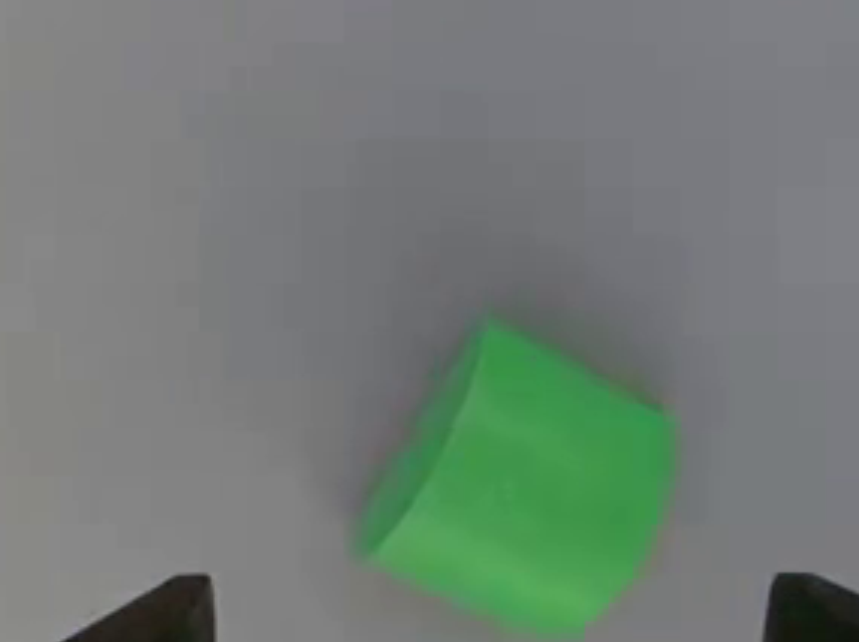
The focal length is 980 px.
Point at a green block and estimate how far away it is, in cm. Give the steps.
Pixel: (519, 480)
Edge pixels: (464, 607), (590, 373)
Span in pixels = √((590 − 464)² + (607 − 373)²) = 266 px
Actual span ≈ 3.6 cm
Depth = focal length × actual span / span in pixels = 980 × 3.6 / 266 = 13.3 cm
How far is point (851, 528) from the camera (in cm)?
14.8
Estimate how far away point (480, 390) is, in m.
0.127
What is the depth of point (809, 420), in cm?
14.0
